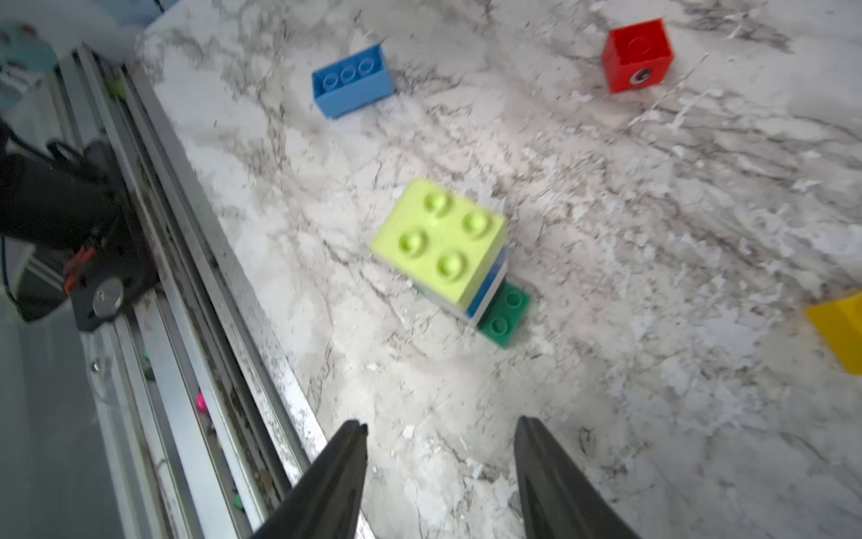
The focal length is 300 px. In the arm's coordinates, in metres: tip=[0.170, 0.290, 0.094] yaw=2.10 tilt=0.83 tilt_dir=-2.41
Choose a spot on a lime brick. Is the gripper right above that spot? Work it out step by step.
Lime brick: pixel (441, 238)
Where the gripper would land: (467, 415)
Offset right in the image ~ 0.004 m
Offset up in the image ~ 0.060 m
Image right, in the arm's axes = (cos(yaw), sin(yaw)) = (cos(2.10), sin(2.10)) = (-0.505, 0.863)
Image up, in the arm's axes = (-sin(yaw), cos(yaw)) = (-0.863, -0.505)
Move = offset right * image right + offset up * image up = 0.004 * (-0.505, 0.863) + 0.060 * (-0.863, -0.505) = (-0.054, -0.027) m
Target = tip + move = (0.170, 0.290) + (-0.054, -0.027) = (0.116, 0.263) m
Distance to move = sqrt((-0.054)**2 + (-0.027)**2) = 0.060 m
Lined up (within 0.02 m)? 0.060 >= 0.02, so no
